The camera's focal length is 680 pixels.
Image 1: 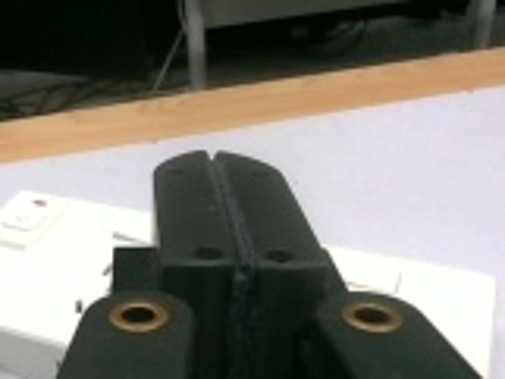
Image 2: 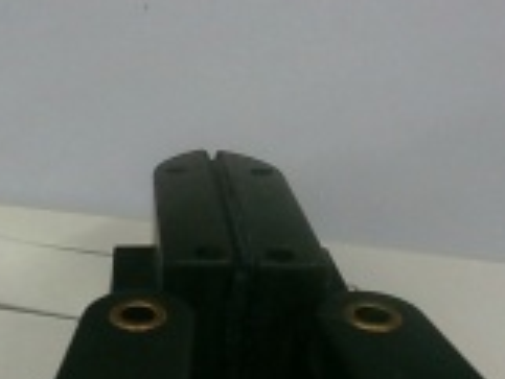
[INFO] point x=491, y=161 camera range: 16.5 cm
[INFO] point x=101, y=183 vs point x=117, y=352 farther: point x=101, y=183
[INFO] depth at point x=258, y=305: 8.5 cm
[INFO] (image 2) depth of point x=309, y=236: 9.4 cm
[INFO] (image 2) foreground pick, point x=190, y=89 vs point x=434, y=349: point x=434, y=349
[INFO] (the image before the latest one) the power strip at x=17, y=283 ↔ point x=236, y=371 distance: 20.2 cm
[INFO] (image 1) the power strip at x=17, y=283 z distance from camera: 26.6 cm
